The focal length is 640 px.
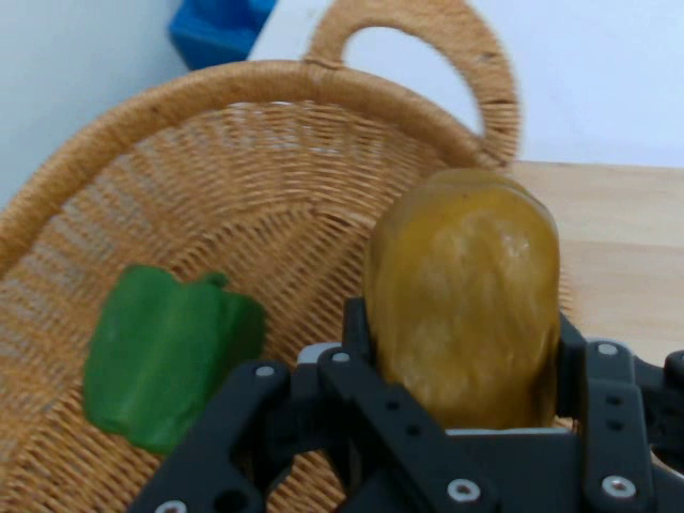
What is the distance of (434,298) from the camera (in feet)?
0.495

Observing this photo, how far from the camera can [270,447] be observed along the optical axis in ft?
0.446

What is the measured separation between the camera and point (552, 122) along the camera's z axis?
39.1 centimetres

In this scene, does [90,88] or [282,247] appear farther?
[90,88]

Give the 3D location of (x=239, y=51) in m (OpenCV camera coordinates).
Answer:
(-0.102, -0.203, 0.646)

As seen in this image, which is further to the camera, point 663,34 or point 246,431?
point 663,34

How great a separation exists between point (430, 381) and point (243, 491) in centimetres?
6.1

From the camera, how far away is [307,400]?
0.138 m

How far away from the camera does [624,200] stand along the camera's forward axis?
1.097 ft

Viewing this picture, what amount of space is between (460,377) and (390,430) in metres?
0.045

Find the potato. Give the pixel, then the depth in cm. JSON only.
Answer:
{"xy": [465, 294], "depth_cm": 15.0}

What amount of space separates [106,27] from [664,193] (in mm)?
488

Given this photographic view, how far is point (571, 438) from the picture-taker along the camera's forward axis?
0.384 ft

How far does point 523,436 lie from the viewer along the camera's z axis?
0.119 meters

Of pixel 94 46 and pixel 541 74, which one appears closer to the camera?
pixel 541 74

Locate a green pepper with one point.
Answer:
[167, 353]

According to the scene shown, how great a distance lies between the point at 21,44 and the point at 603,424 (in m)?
0.528

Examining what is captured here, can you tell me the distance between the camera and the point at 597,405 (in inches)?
4.62

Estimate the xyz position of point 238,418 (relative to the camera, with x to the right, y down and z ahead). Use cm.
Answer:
(-2.0, 3.1, 12.3)
